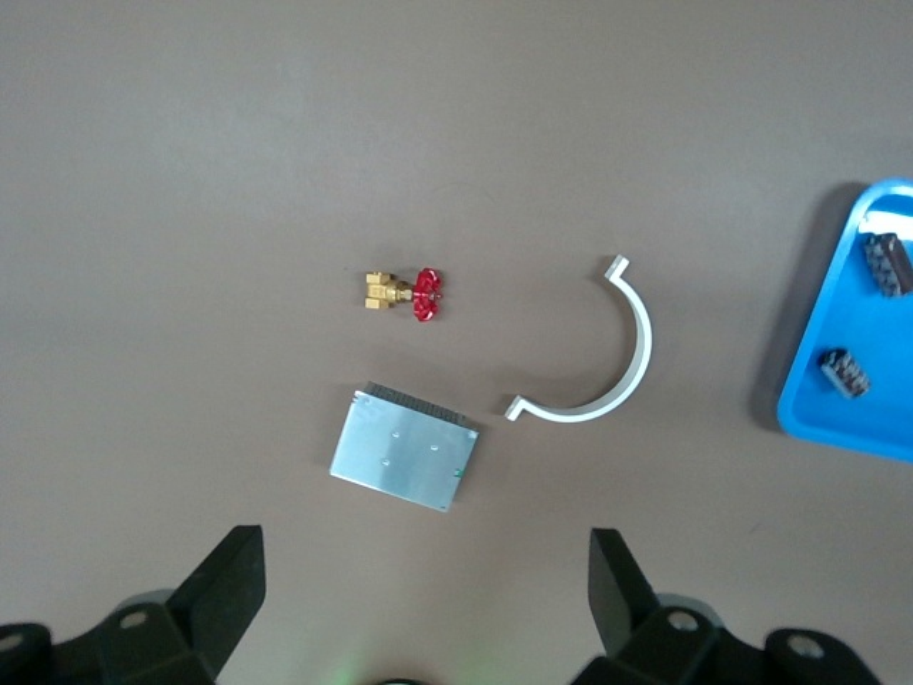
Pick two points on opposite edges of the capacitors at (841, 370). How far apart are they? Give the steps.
Actual size ≈ 5.5 cm
Edge pixels: (826, 352), (863, 394)
Apparent size = √((863 − 826)² + (394 − 352)²) = 56 px
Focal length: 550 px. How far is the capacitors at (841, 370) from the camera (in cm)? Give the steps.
Depth = focal length × actual size ÷ apparent size = 550 × 5.5 ÷ 56 = 54.0 cm
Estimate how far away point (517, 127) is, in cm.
52.6
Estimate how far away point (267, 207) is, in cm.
54.5
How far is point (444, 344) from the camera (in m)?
0.58
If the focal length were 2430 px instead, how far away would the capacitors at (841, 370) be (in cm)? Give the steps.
Depth = focal length × actual size ÷ apparent size = 2430 × 5.5 ÷ 56 = 238.7 cm
